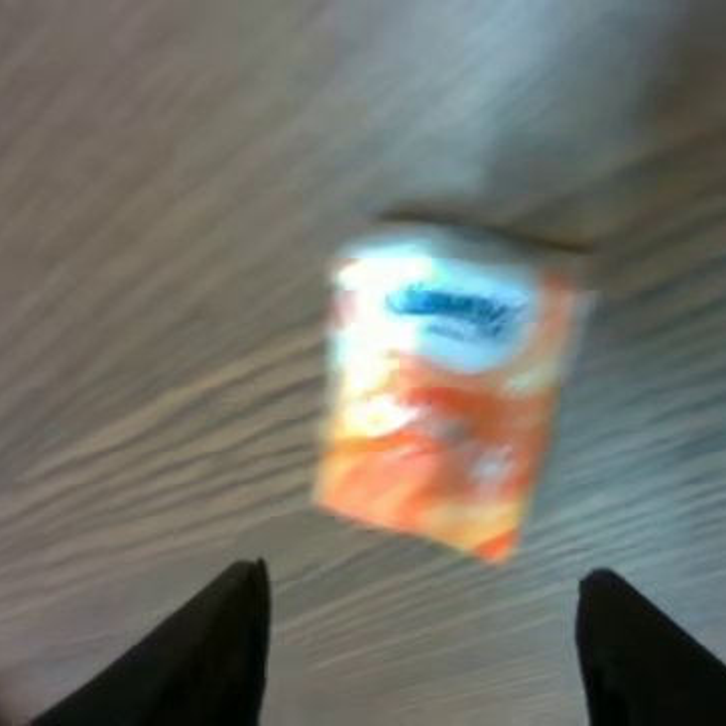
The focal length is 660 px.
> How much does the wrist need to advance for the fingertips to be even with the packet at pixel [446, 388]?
5.5 centimetres
